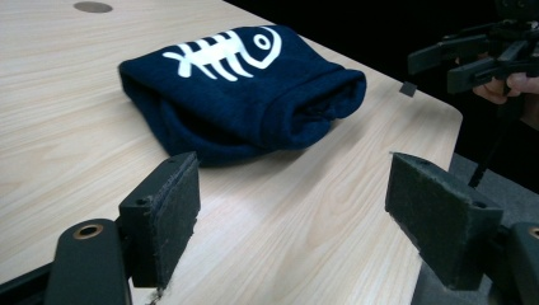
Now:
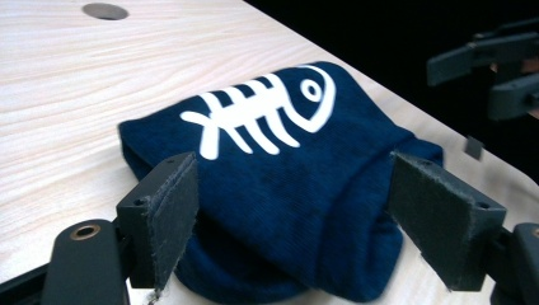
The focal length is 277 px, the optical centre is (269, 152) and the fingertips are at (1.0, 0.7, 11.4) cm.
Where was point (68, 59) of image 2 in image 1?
[69, 39]
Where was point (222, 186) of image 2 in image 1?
[194, 90]
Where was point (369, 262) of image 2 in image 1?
[299, 130]
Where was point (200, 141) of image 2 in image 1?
[177, 68]
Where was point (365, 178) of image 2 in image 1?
[299, 87]
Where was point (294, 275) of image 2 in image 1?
[246, 138]
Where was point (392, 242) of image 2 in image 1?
[319, 124]
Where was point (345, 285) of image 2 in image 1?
[277, 138]
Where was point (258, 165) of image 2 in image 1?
[221, 85]
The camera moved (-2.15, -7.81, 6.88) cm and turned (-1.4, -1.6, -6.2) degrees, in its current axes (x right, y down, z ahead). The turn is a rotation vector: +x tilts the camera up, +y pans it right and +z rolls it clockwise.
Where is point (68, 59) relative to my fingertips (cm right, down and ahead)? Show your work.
Match in image 1: (69, 39)
Lens distortion: small
Corrected for the turn = (69, 39) rotated by (1.4, 1.6, 6.2) degrees = (92, 13)
Shift in y = 13 − 59 = -46 px
Pixels from centre = 13 − 152 = -139 px
Depth = (focal length × move down − pixels from centre × move ahead) ÷ shift = (277 × (-7.81) − (-139) × 6.88) ÷ (-46) = (-2163.37 − (-956.32)) ÷ (-46) = -1207.05 ÷ (-46) = 26.2 cm
Right of the camera ≈ -19.3 cm
Down from the camera ≈ -8.9 cm
From the fingertips = (right, down, depth) − fingertips = (-19.3, -8.9, 26.2) − (1.0, 0.7, 11.4) = (-20.3, -9.6, 14.8) cm
Would closing now pinch that exact spot? no
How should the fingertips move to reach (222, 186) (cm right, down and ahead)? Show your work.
Match in image 1: (194, 90)
Lens distortion: small
Corrected for the turn = (194, 90) rotated by (1.4, 1.6, 6.2) degrees = (209, 76)
Shift in y = 76 − 186 = -110 px
Pixels from centre = 76 − 152 = -76 px
Depth = (focal length × move down − pixels from centre × move ahead) ÷ shift = (277 × (-7.81) − (-76) × 6.88) ÷ (-110) = (-2163.37 − (-522.88)) ÷ (-110) = -1640.49 ÷ (-110) = 14.9 cm
Right of the camera = (x − centre x) × depth ÷ focal length = (222 − 269) × 14.9 ÷ 277 = -2.5 cm
Down from the camera = (y − centre y) × depth ÷ focal length = (186 − 152) × 14.9 ÷ 277 = 1.8 cm
From the fingertips = (right, down, depth) − fingertips = (-2.5, 1.8, 14.9) − (1.0, 0.7, 11.4) = (-3.5, 1.1, 3.5) cm
Would closing now pinch that exact spot? no
